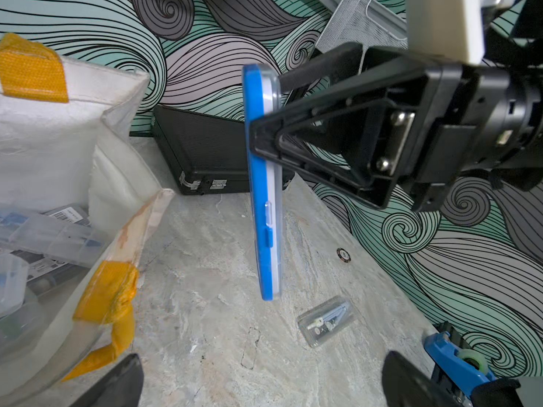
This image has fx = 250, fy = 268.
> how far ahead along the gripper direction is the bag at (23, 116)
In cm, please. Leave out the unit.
14.7
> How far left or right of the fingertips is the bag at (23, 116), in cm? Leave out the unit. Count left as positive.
+19.0
